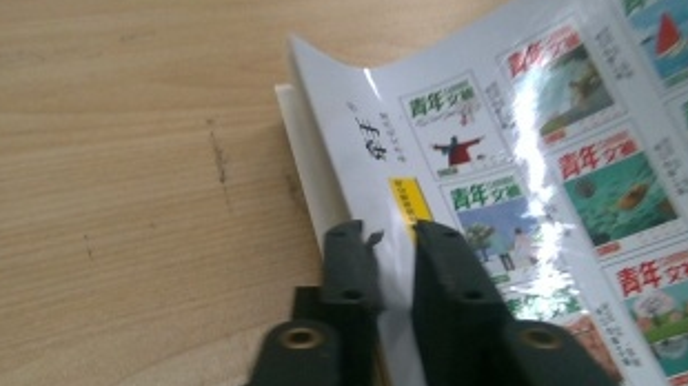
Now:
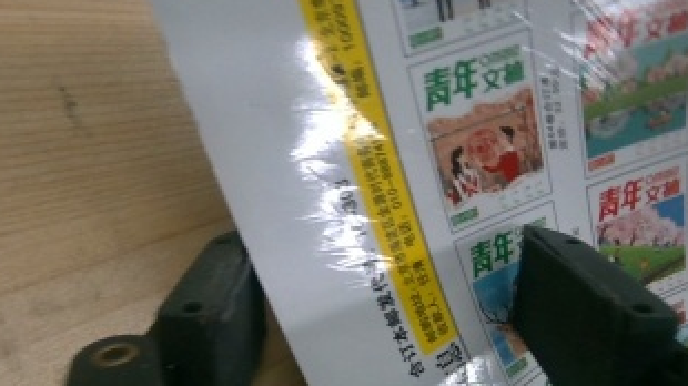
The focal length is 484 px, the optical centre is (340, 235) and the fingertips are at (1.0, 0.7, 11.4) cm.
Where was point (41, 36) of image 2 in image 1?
[276, 140]
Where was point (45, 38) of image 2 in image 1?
[278, 141]
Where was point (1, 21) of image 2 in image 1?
[252, 132]
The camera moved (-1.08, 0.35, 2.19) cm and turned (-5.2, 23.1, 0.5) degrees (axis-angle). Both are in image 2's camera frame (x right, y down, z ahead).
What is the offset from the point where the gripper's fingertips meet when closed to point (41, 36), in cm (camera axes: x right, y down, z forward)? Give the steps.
Same point in image 1: (276, 140)
Lens distortion: small
Without the rotation = (276, 140) rotated by (5.2, -23.1, -0.5) degrees = (47, 76)
Disparity in y = 76 - 36 = 40 px
Pixels from centre = 76 - 235 = -159 px
Depth = (focal length * move down - pixels from centre * move ahead) / disparity = (484 * 0.35 - (-159) * 2.19) / 40 = (169.4 - (-348.21)) / 40 = 517.61 / 40 = 12.9 cm
Right of the camera: about -8.1 cm
Down from the camera: about -5.4 cm
From the fingertips = (right, down, depth) - fingertips = (-8.1, -5.4, 12.9) - (1.0, 0.7, 11.4) = (-9.1, -6.1, 1.5) cm
Would the fingertips close on that exact spot? no
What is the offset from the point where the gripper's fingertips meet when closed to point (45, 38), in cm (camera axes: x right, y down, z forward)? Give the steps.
Same point in image 1: (278, 141)
Lens distortion: small
Without the rotation = (278, 141) rotated by (5.2, -23.1, -0.5) degrees = (50, 77)
Disparity in y = 77 - 38 = 39 px
Pixels from centre = 77 - 235 = -158 px
Depth = (focal length * move down - pixels from centre * move ahead) / disparity = (484 * 0.35 - (-158) * 2.19) / 39 = (169.4 - (-346.02)) / 39 = 515.42 / 39 = 13.2 cm
Right of the camera = (x - centre x) * depth / focal length = (45 - 340) * 13.2 / 484 = -8.0 cm
Down from the camera = (y - centre y) * depth / focal length = (38 - 235) * 13.2 / 484 = -5.4 cm
From the fingertips = (right, down, depth) - fingertips = (-8.0, -5.4, 13.2) - (1.0, 0.7, 11.4) = (-9.0, -6.1, 1.8) cm
Would the fingertips close on that exact spot? no
